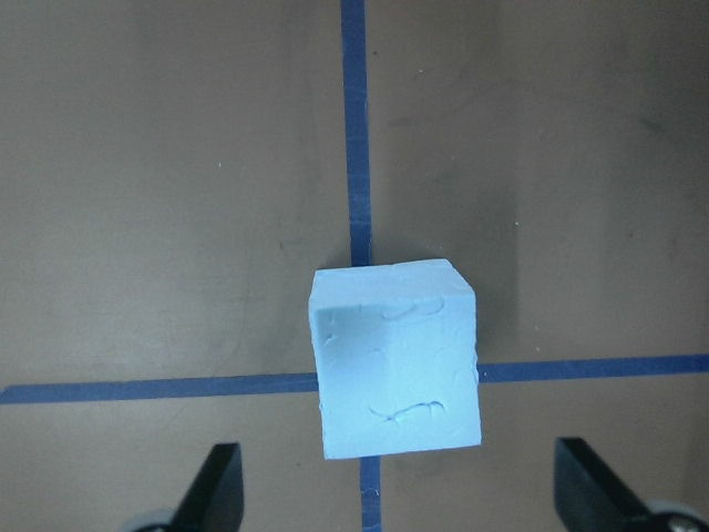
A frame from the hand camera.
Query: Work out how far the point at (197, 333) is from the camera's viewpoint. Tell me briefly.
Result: Around 23.9 cm.
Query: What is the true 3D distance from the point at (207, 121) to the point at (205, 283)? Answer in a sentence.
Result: I get 7.1 cm.
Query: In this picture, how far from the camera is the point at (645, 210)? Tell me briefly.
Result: Approximately 22.9 cm.
